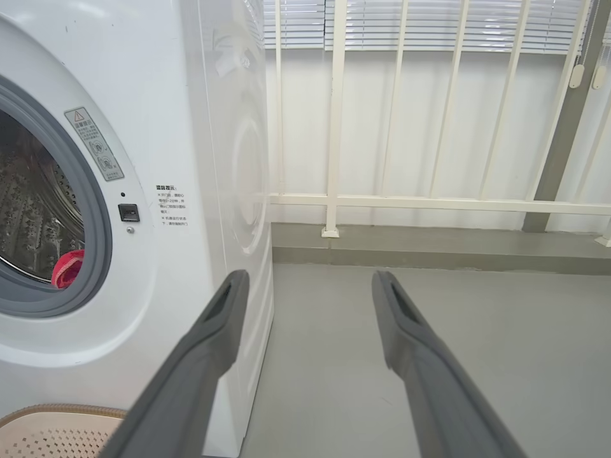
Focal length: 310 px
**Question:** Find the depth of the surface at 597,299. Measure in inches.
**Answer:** 36.6 inches

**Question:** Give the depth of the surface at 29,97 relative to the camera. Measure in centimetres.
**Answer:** 31.3 centimetres

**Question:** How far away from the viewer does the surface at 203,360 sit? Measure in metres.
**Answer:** 0.063 metres

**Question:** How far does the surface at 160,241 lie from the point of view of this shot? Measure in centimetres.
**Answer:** 35.4 centimetres

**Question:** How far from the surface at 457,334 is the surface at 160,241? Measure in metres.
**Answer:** 0.770 metres

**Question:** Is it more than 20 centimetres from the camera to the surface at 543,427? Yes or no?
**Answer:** Yes

